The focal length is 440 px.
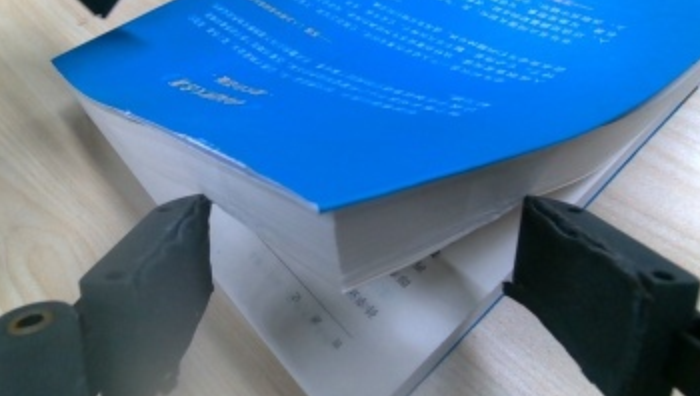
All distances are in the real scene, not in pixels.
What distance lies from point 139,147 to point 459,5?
12.6cm

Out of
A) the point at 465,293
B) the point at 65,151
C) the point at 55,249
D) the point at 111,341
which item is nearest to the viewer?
the point at 111,341

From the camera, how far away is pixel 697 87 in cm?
18.4

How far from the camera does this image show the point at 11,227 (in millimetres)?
150

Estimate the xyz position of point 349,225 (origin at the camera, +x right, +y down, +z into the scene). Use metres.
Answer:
(0.000, 0.005, 0.075)

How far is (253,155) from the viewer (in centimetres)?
8.5

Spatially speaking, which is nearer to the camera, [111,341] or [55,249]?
[111,341]

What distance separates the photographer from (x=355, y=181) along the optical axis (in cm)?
7.7

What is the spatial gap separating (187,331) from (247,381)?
50 millimetres

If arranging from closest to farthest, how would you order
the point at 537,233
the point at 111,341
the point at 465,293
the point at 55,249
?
the point at 111,341 < the point at 537,233 < the point at 465,293 < the point at 55,249

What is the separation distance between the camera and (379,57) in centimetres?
13.8

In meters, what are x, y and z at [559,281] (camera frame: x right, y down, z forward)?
(0.039, 0.016, 0.084)

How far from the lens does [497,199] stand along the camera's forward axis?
9.5cm

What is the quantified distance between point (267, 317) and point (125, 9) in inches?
7.60

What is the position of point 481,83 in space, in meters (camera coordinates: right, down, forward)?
(0.033, -0.030, 0.113)

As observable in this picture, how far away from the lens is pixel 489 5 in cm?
16.5

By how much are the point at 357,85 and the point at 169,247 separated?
0.222ft

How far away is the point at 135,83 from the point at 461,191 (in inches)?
3.97

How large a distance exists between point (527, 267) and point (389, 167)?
0.128 feet

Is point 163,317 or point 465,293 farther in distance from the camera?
point 465,293

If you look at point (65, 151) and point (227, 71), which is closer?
point (227, 71)

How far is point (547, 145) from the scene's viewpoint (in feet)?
0.289

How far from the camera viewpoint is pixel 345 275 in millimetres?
86
